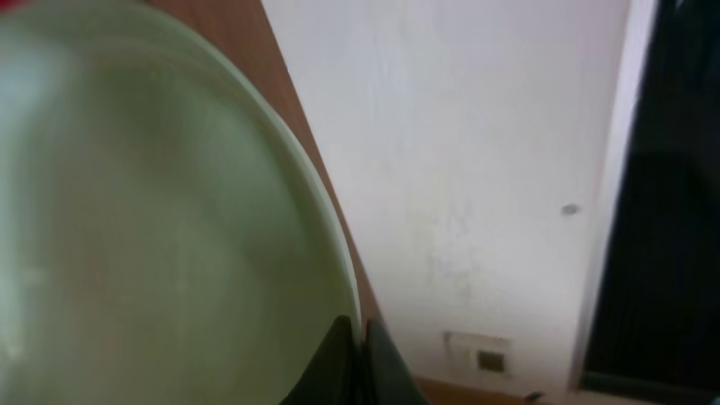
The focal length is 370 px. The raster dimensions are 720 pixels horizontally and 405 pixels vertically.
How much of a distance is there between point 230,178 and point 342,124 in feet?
1.325

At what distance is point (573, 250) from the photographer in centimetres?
52.7

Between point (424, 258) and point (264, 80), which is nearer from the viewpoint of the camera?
point (264, 80)

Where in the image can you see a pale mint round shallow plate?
[147, 225]

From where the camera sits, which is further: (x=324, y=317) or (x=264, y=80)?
(x=264, y=80)

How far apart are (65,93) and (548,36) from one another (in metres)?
0.399

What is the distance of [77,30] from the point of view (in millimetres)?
123

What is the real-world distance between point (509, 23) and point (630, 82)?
142 mm

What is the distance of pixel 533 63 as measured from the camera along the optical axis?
384mm

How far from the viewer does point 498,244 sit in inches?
22.15

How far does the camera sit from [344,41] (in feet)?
1.405

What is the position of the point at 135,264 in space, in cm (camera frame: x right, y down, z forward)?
(-7.8, 2.2, 12.7)

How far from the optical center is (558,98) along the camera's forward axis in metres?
0.400

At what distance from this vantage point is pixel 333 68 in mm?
454

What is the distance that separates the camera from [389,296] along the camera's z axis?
741mm

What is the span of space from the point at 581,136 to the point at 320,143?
33.5cm

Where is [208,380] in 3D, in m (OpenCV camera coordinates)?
(-0.049, 0.059, 0.119)

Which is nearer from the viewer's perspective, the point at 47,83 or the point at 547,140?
the point at 47,83
